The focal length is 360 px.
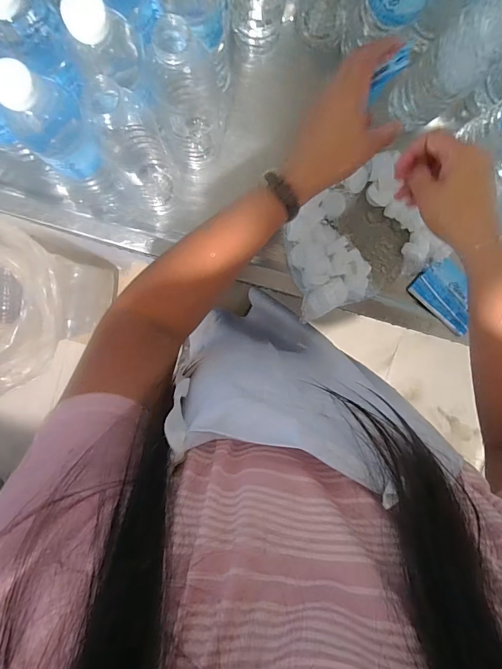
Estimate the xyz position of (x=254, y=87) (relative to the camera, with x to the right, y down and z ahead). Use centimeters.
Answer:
(0.4, -32.8, 47.9)

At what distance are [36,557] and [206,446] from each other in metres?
0.101

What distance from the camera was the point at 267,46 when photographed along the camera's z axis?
1.476ft

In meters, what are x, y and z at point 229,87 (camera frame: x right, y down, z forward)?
(-0.027, -0.311, 0.456)

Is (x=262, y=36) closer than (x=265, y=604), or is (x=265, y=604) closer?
(x=265, y=604)

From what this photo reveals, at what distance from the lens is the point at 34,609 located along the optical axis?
15.1 centimetres

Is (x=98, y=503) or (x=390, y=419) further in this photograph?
(x=390, y=419)

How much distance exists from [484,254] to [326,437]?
0.222m

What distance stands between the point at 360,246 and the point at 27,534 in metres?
0.460

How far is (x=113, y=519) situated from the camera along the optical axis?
0.181m

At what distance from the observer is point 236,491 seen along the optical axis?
203mm

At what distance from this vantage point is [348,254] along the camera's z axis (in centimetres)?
45.9

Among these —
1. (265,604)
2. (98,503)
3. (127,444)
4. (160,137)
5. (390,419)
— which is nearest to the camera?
(265,604)

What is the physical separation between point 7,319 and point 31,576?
3.865 ft

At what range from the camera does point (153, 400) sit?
264 millimetres

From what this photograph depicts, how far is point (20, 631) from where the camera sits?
14.7cm

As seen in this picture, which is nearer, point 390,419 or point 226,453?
point 226,453

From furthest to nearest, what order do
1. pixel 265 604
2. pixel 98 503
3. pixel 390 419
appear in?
pixel 390 419
pixel 98 503
pixel 265 604

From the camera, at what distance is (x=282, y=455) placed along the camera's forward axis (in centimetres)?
23.2

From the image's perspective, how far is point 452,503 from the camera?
8.69 inches

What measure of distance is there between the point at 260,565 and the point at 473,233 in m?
0.309

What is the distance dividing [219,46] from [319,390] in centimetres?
41.1

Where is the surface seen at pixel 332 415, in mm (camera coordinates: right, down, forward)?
(60, 59, 264)
